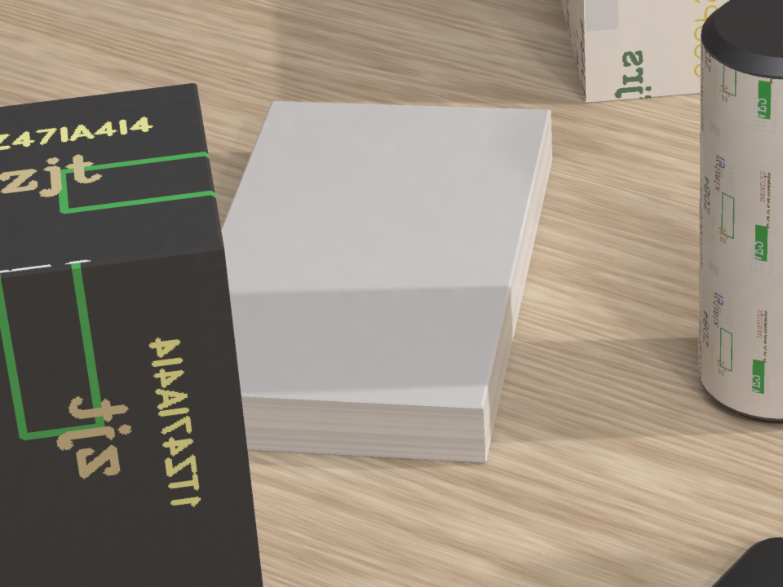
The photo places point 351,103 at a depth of 1035 mm.
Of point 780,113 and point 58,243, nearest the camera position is point 58,243.
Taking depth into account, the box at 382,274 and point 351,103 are 159 mm apart.
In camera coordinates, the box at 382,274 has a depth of 892 mm.
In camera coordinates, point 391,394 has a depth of 835 mm.
